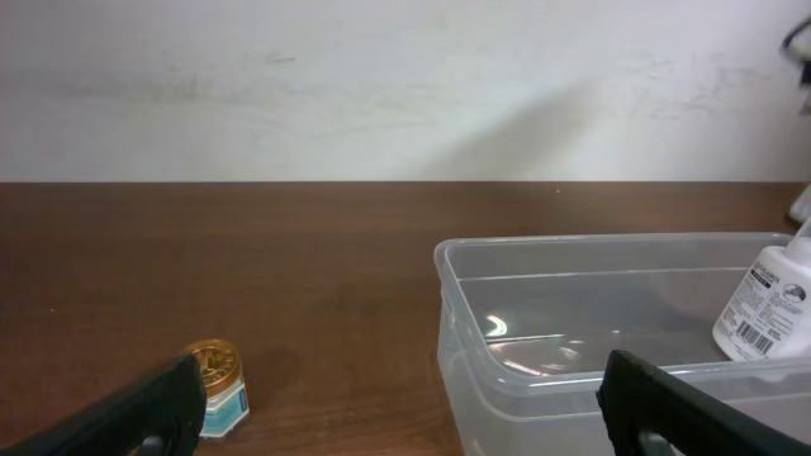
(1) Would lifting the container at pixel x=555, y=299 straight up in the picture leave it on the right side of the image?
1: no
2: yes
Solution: 2
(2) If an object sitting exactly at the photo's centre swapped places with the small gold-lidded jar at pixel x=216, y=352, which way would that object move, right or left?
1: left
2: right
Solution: 1
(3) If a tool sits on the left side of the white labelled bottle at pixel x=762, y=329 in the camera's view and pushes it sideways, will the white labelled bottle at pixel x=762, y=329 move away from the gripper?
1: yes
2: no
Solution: 1
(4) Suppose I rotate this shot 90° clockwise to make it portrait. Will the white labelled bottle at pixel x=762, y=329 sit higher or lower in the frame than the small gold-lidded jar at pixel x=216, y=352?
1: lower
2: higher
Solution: 1
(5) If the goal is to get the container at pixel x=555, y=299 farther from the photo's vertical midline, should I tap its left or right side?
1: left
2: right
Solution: 1
